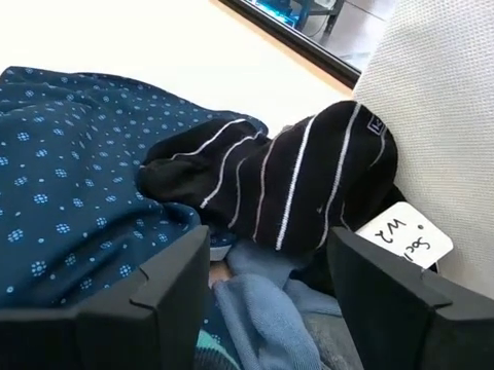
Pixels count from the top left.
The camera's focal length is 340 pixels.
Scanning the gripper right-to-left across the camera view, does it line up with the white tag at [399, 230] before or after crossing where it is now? before
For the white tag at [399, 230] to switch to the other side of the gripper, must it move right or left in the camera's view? left
